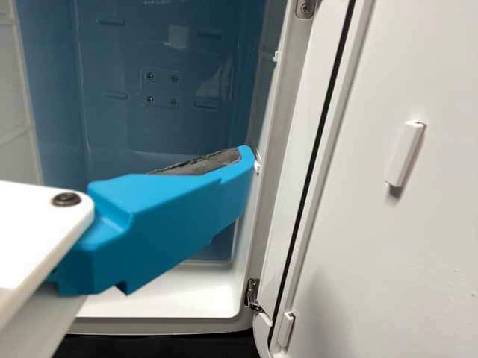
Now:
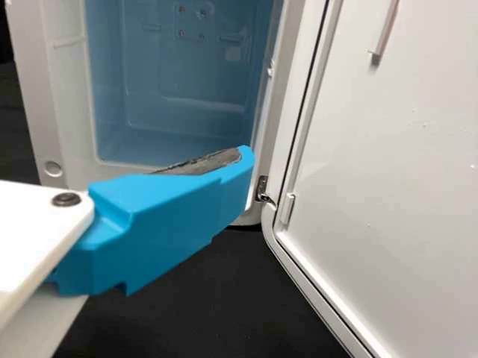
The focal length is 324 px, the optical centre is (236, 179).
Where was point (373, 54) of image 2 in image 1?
[392, 185]
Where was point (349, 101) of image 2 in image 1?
[361, 227]
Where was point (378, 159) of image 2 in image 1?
[407, 314]
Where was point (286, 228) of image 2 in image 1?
[285, 350]
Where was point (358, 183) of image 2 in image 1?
[380, 332]
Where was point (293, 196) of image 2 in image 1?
[292, 317]
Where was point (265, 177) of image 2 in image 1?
[256, 280]
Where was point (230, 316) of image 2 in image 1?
out of view
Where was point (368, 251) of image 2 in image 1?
out of view
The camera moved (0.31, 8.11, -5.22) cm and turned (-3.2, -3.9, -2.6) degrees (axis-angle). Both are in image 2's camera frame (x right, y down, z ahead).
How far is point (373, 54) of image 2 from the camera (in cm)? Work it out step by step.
Match in image 1: (392, 185)
Lens distortion: small
Without the rotation = (392, 185) rotated by (3.2, 3.9, 2.6) degrees = (420, 175)
Disparity in y = 175 - 54 = 121 px
Pixels from centre = 175 - 179 = -4 px
Depth = (focal length · move down - pixels from centre · move ahead) / disparity = (324 · 8.11 - (-4) · (-5.22)) / 121 = (2627.64 - 20.88) / 121 = 2606.76 / 121 = 21.5 cm
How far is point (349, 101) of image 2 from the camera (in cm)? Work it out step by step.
Match in image 1: (361, 227)
Lens distortion: small
Without the rotation = (361, 227) rotated by (3.2, 3.9, 2.6) degrees = (384, 216)
Disparity in y = 216 - 101 = 115 px
Pixels from centre = 216 - 179 = 37 px
Depth = (focal length · move down - pixels from centre · move ahead) / disparity = (324 · 8.11 - 37 · (-5.22)) / 115 = (2627.64 - (-193.14)) / 115 = 2820.78 / 115 = 24.5 cm
